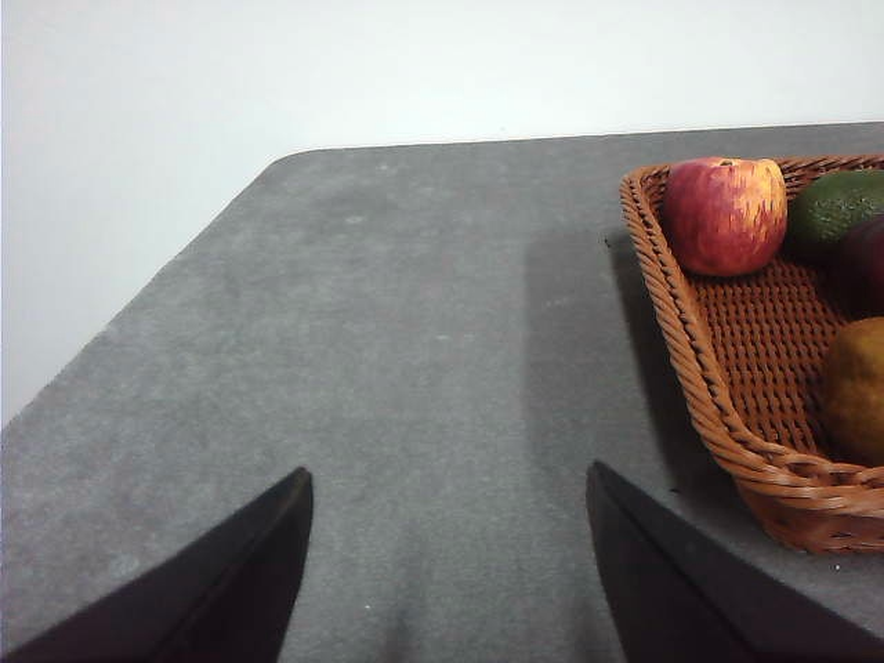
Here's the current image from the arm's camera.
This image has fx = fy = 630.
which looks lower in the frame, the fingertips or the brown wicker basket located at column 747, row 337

In the frame, the fingertips appear lower than the brown wicker basket located at column 747, row 337.

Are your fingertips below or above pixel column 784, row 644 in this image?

In the image, the fingertips are above pixel column 784, row 644.

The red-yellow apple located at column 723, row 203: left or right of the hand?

Should be right.

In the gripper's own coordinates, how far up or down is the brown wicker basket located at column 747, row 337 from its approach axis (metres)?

It's 0.049 m down.

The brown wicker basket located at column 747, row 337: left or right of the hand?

Should be right.

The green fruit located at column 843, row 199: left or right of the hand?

Should be right.

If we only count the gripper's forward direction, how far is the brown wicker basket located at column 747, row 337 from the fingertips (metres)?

Something like 0.209 m.

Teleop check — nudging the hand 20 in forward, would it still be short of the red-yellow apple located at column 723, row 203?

No

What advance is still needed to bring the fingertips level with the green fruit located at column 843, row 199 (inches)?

About 10.3 in, forward only.

